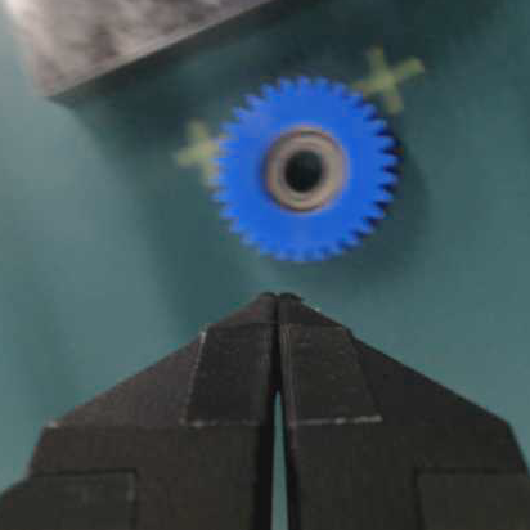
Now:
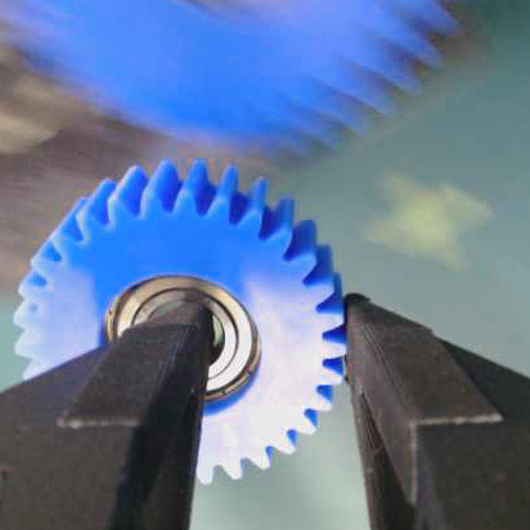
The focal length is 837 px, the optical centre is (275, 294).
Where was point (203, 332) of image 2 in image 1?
moved
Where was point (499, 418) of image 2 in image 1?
on the gripper
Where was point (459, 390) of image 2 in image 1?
on the gripper
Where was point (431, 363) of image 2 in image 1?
on the gripper
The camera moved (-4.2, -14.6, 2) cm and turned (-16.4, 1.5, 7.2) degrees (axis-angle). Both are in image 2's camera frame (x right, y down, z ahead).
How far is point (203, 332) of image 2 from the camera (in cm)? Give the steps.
In image 1: it moved, so can't triangulate
Estimated depth ≈ 13.6 cm
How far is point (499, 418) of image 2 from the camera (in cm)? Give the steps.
In image 1: it moves with the camera, so can't triangulate
Estimated depth ≈ 9.4 cm
